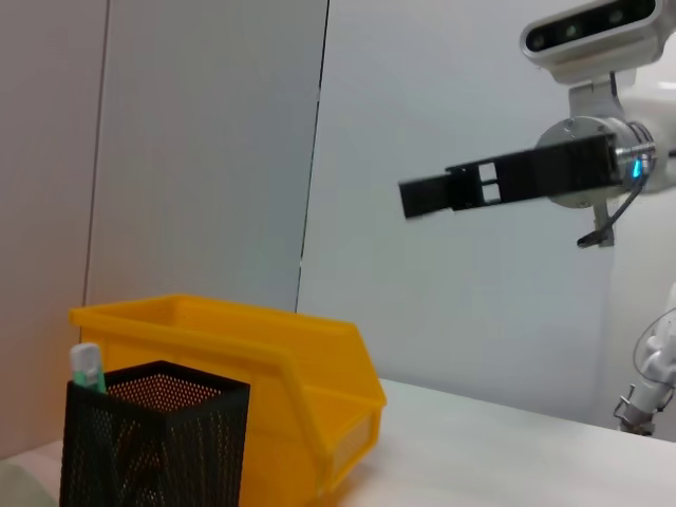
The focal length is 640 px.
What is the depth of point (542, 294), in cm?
81.3
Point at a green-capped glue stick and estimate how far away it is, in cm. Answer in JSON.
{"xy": [85, 363], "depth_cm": 34.9}
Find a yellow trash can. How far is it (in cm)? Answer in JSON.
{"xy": [263, 350], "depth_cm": 42.8}
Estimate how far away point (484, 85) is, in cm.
82.5
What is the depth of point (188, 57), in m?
0.633
